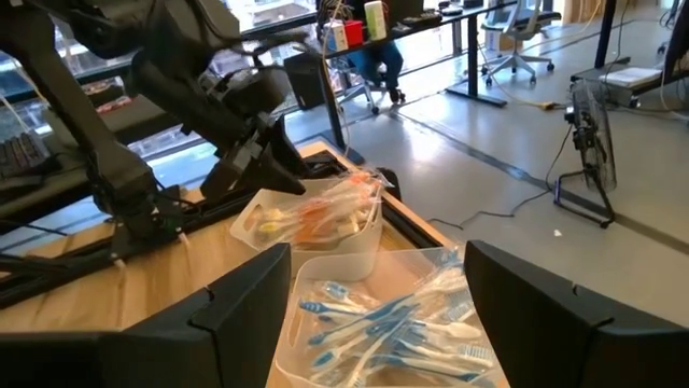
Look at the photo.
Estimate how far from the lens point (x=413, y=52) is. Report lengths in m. around 3.78 metres
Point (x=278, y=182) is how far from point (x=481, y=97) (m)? around 3.14 metres
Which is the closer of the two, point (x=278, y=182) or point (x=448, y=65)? point (x=278, y=182)
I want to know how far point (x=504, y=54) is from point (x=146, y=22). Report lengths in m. around 4.04 metres
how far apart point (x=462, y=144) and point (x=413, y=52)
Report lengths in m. around 1.71 metres
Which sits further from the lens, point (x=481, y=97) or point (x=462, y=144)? point (x=481, y=97)
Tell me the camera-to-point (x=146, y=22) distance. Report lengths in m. around 0.31 metres
